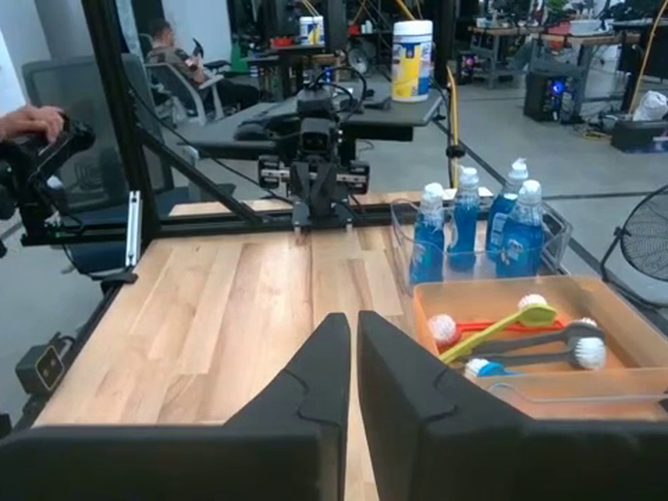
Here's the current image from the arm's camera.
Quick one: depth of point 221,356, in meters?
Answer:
approx. 0.609 m
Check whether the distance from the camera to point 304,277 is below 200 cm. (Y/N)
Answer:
Y
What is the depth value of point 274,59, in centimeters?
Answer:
approx. 375.0 cm
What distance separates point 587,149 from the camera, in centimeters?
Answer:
approx. 405.5 cm
